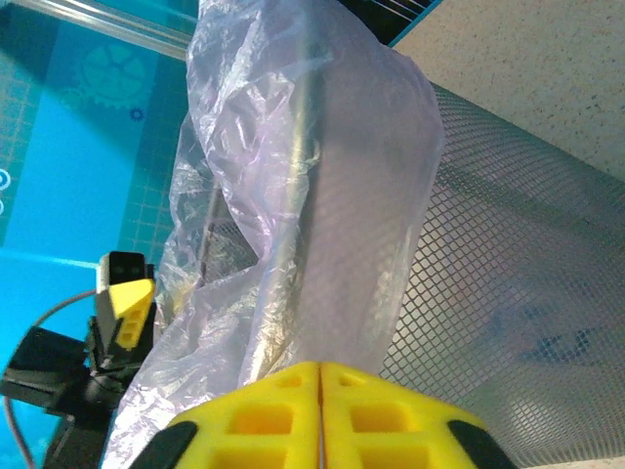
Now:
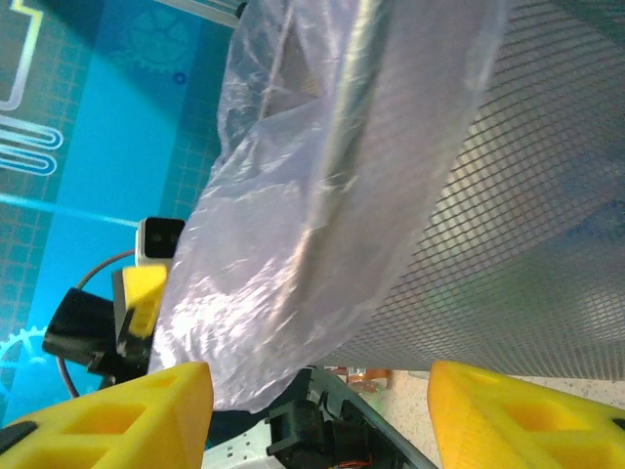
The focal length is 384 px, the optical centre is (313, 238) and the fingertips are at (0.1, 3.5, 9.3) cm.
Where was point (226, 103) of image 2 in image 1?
[177, 187]
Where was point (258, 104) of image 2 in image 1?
[209, 188]
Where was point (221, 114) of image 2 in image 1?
[172, 197]
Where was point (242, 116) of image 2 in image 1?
[194, 199]
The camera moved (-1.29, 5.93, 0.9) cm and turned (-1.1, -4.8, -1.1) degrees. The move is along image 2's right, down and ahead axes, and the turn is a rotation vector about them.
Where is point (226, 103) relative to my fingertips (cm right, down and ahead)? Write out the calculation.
In image 1: (177, 187)
Lens distortion: small
Corrected for the turn = (177, 187) rotated by (1.1, 4.8, 1.1) degrees = (213, 179)
Disparity in y = 179 - 103 = 76 px
Pixels from centre = 179 - 238 = -59 px
Depth = (focal length * move down - pixels from centre * move ahead) / disparity = (384 * 5.93 - (-59) * 0.9) / 76 = (2277.12 - (-53.1)) / 76 = 2330.22 / 76 = 30.7 cm
Right of the camera: about -7.1 cm
Down from the camera: about -10.9 cm
Offset = (right, down, depth) - fingertips = (-7.1, -10.9, 30.7) - (0.1, 3.5, 9.3) = (-7.2, -14.4, 21.4) cm
Between the fingers? no
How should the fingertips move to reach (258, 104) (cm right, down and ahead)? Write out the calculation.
In image 1: (209, 188)
Lens distortion: small
Corrected for the turn = (209, 188) rotated by (1.1, 4.8, 1.1) degrees = (244, 180)
Disparity in y = 180 - 104 = 76 px
Pixels from centre = 180 - 238 = -58 px
Depth = (focal length * move down - pixels from centre * move ahead) / disparity = (384 * 5.93 - (-58) * 0.9) / 76 = (2277.12 - (-52.2)) / 76 = 2329.32 / 76 = 30.6 cm
Right of the camera = (x - centre x) * depth / focal length = (258 - 313) * 30.6 / 384 = -4.4 cm
Down from the camera = (y - centre y) * depth / focal length = (104 - 238) * 30.6 / 384 = -10.7 cm
Offset = (right, down, depth) - fingertips = (-4.4, -10.7, 30.6) - (0.1, 3.5, 9.3) = (-4.5, -14.2, 21.3) cm
Between the fingers? no
